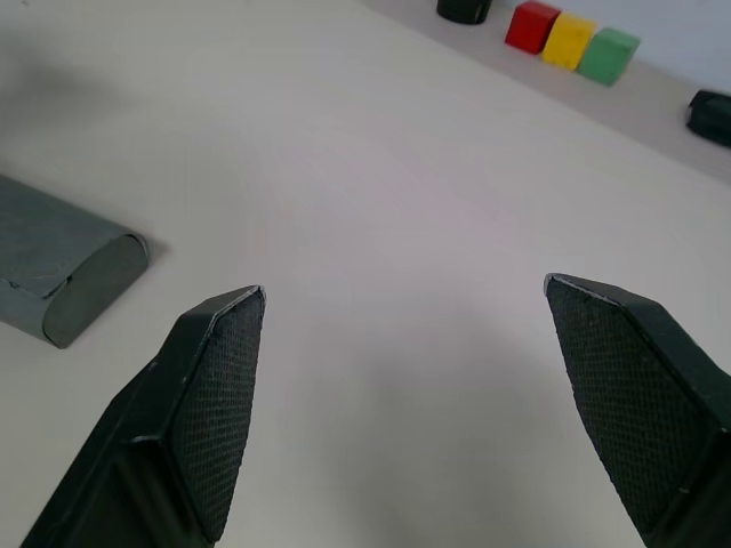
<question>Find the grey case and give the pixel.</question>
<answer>x=63, y=268</answer>
